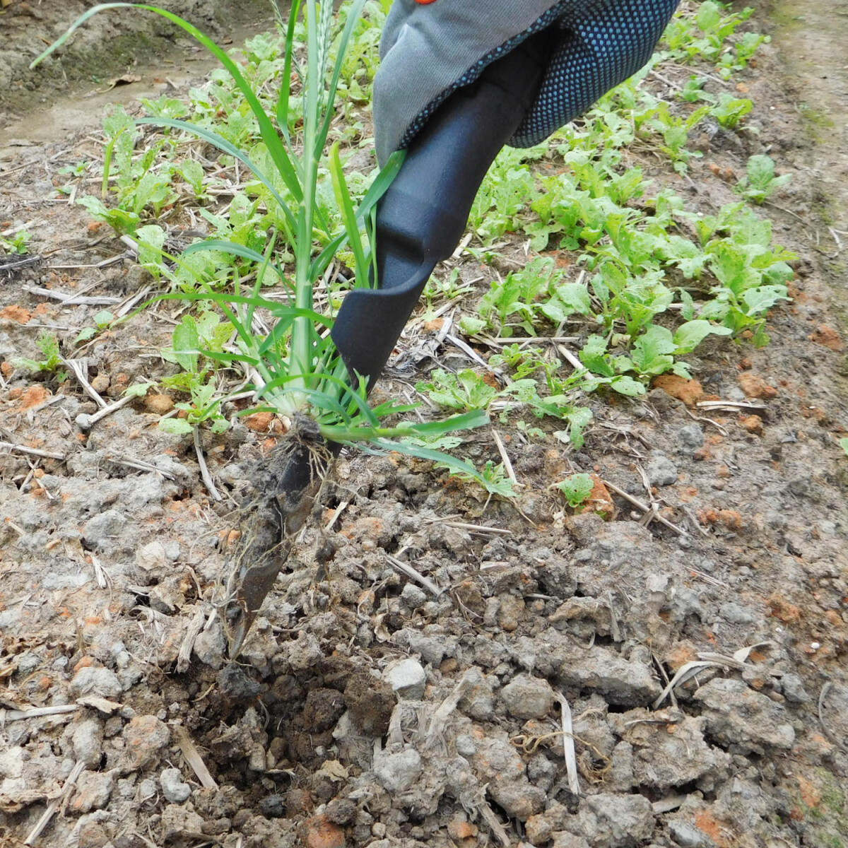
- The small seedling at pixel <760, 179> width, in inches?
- Approximately 1.8in.
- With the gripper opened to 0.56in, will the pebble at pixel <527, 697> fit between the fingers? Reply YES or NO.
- NO.
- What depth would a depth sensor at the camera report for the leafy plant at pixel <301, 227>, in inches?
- Approximately 26.1in.
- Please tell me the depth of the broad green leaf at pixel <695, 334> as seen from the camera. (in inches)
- Approximately 38.5in.
